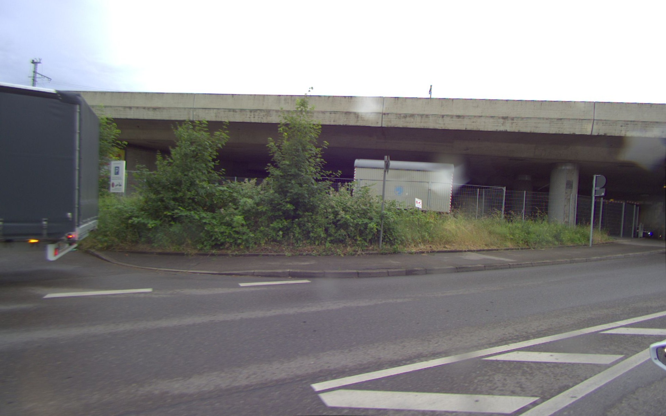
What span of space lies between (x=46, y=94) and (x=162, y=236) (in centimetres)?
464

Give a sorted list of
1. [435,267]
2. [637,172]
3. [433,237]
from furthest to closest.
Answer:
[637,172] > [433,237] > [435,267]

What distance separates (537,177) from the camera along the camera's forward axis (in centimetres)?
3562

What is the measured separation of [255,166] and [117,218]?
105ft

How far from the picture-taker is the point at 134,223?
983cm

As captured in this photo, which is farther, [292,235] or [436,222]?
[436,222]

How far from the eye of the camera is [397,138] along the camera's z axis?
22.9 m

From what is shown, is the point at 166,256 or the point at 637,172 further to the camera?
the point at 637,172

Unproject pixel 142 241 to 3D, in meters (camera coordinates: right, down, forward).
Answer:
(-5.42, 0.83, 9.61)

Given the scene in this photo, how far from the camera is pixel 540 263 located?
1008 cm

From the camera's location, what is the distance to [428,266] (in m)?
8.62

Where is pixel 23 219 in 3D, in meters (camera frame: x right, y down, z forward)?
(-5.20, 0.14, 5.69)

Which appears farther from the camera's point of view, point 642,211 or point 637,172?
point 642,211

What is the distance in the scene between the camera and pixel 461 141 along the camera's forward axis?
22291 millimetres

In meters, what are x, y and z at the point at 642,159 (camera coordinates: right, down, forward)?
(18.52, -2.95, 20.60)

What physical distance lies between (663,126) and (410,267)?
19.2m

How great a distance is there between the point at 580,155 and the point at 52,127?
83.1 feet

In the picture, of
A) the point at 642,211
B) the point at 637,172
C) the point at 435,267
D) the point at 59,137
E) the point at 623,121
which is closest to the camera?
the point at 59,137

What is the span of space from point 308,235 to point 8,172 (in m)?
6.55

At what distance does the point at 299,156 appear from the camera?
1048 cm

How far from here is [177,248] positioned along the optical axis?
9.38 m

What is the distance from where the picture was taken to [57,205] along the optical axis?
5848 millimetres

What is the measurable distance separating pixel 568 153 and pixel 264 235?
20504 mm
